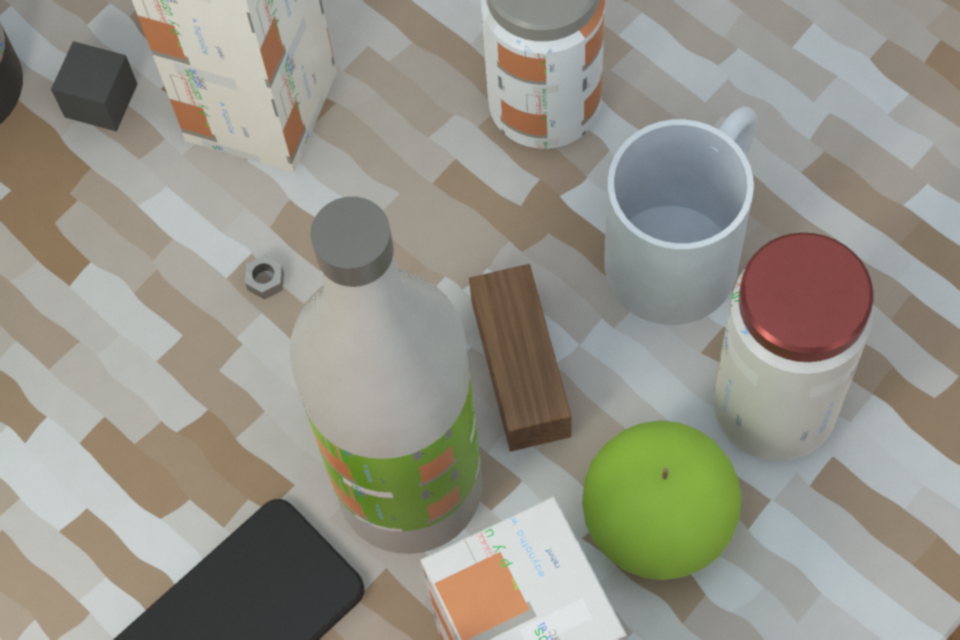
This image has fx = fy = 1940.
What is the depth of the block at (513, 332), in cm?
101.4
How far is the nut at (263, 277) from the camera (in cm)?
106.7
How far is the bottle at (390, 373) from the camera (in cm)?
82.3
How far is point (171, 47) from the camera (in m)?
0.985
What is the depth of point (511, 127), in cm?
106.0
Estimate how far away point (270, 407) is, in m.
1.023
